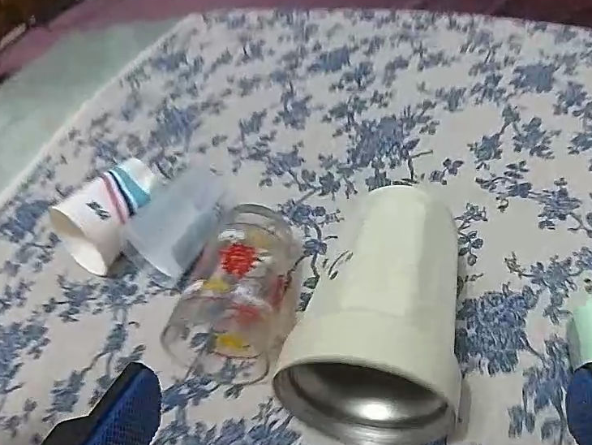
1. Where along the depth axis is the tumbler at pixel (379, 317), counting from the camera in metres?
The tumbler at pixel (379, 317) appears at a camera distance of 0.219 m.
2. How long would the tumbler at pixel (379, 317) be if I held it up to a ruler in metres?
In real life, the tumbler at pixel (379, 317) is about 0.139 m long.
